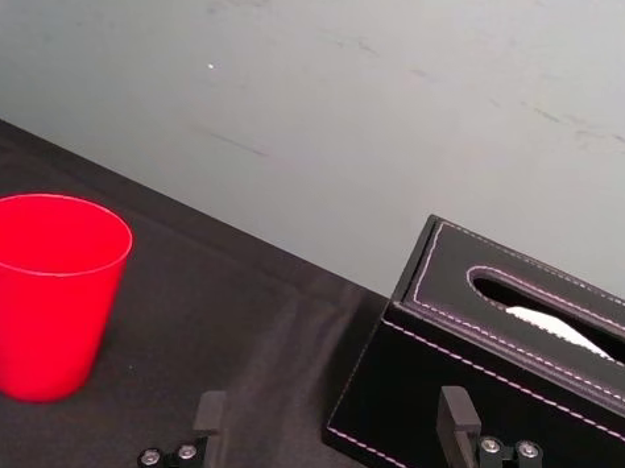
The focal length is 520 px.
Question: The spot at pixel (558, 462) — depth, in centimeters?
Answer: About 23 centimeters.

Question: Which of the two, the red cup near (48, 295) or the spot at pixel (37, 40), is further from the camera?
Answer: The spot at pixel (37, 40).

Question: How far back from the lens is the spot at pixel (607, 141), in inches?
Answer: About 23 inches.

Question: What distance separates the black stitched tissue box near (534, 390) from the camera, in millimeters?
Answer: About 218 millimeters.

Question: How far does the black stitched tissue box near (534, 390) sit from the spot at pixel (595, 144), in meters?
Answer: About 0.47 meters.

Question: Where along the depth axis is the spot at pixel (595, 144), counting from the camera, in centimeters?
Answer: About 59 centimeters.

